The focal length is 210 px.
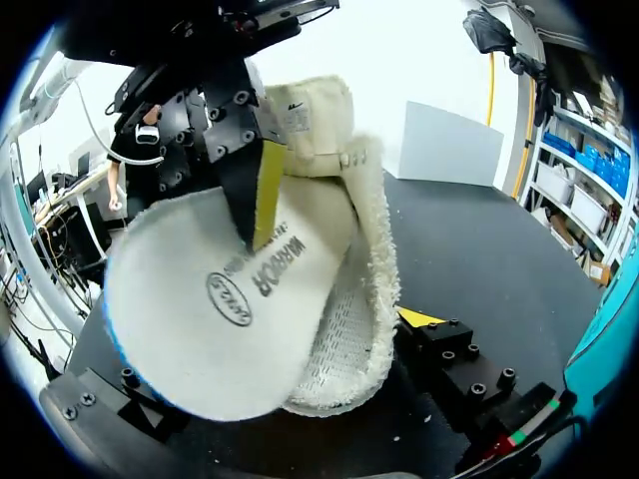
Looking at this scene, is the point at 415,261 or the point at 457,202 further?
the point at 457,202

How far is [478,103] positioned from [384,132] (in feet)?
5.66

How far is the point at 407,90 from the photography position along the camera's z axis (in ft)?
3.75

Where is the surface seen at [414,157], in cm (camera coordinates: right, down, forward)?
(16.4, -14.0, 32.6)

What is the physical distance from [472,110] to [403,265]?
1915mm

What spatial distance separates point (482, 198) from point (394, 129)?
0.701 feet

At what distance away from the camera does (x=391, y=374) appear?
9.3cm

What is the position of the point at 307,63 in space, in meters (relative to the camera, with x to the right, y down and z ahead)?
(-0.101, -1.211, 1.100)

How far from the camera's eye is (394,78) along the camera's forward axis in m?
1.12

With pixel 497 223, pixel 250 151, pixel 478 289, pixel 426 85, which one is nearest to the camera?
pixel 250 151

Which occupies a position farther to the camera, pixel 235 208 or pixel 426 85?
pixel 426 85

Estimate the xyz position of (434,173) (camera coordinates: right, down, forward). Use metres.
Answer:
(0.215, -0.122, 0.347)

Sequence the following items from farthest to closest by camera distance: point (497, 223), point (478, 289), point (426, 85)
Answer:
point (426, 85), point (497, 223), point (478, 289)

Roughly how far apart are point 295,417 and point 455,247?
0.20 metres

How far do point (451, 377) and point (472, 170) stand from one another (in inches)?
17.96

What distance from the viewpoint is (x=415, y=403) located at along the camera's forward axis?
0.08 meters

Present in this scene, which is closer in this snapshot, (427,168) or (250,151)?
(250,151)

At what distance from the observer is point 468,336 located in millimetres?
63

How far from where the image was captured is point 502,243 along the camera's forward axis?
0.19 meters

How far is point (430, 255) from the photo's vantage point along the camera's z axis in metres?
0.18

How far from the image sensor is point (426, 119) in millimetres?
285

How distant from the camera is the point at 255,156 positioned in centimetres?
6.1

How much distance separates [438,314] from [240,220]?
0.14 meters
